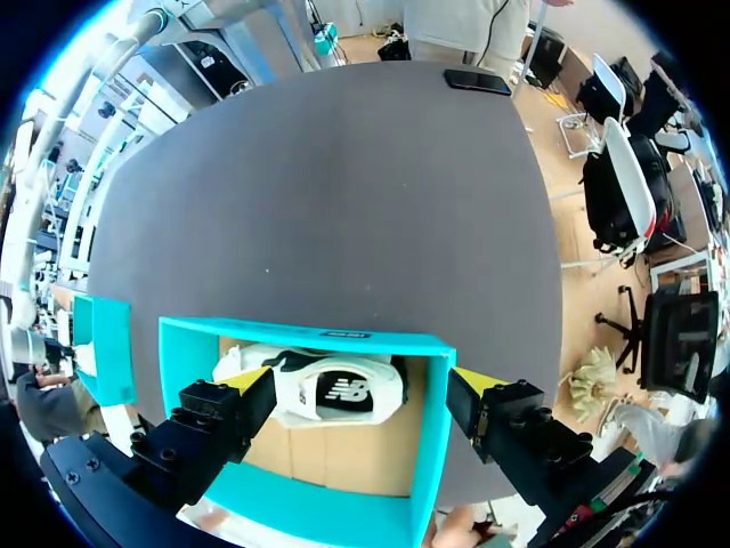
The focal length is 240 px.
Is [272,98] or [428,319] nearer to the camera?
[428,319]

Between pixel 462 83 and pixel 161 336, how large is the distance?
737mm

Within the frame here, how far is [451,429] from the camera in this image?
0.992ft

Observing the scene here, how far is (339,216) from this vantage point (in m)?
0.376

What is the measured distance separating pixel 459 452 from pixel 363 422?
204 millimetres

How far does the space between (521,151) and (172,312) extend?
0.801 metres

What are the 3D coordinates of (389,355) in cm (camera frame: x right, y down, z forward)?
(3.4, 9.6, 29.4)

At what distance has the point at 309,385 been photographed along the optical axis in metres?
0.240

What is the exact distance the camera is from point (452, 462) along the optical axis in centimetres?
28.9

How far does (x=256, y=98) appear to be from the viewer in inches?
18.63

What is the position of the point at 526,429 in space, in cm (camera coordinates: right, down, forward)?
(4.9, 4.5, 4.9)

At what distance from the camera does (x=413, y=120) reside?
0.386 meters

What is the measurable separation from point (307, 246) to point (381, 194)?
0.145 m

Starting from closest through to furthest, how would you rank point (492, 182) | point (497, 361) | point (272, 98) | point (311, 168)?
point (497, 361) → point (492, 182) → point (311, 168) → point (272, 98)

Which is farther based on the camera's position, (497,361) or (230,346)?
(230,346)

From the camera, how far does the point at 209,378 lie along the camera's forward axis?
338mm

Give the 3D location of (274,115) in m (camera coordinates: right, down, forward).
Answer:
(-0.209, -0.386, 0.445)

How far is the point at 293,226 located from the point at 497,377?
407 mm

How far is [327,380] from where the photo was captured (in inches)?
11.43

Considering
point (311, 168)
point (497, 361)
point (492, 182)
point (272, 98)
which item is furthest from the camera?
point (272, 98)

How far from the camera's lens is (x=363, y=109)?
40.7cm

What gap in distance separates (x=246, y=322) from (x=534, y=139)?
181.1cm

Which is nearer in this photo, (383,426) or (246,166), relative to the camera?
(383,426)
